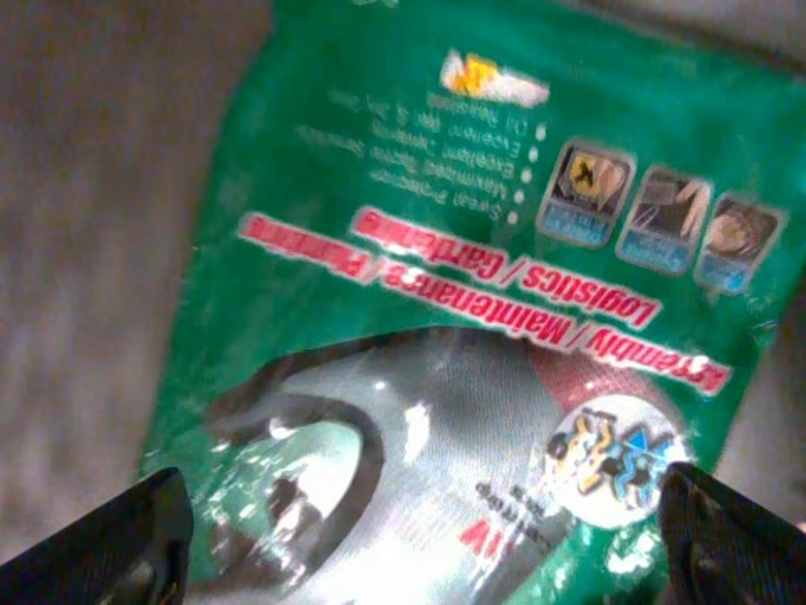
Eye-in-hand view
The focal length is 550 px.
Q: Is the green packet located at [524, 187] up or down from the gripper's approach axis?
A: up
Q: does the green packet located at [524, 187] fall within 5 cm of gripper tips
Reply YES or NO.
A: NO
